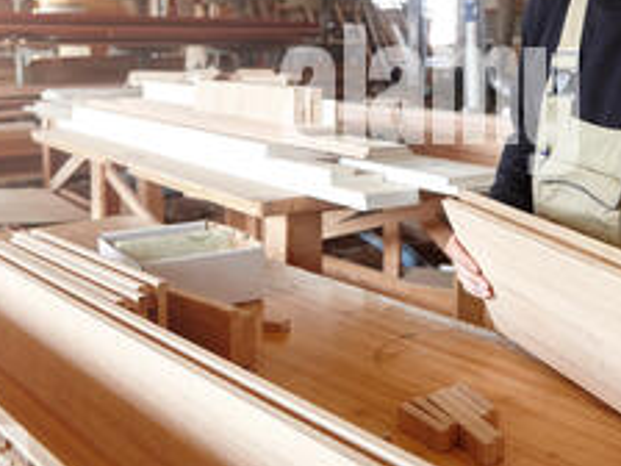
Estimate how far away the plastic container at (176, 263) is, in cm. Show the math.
Endpoints: (100, 234), (266, 287)
Actual size ≈ 35.7 cm
Size in pixels = √((266 − 100)² + (287 − 234)²) = 174 px
Focal length ≈ 820 px
Depth = focal length × actual size / size in pixels = 820 × 35.7 / 174 = 168.2 cm
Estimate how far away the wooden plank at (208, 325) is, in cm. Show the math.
Endpoints: (165, 322), (262, 337)
Actual size ≈ 16.3 cm
Size in pixels = √((262 − 165)² + (337 − 322)²) = 98 px
Depth = focal length × actual size / size in pixels = 820 × 16.3 / 98 = 136.4 cm
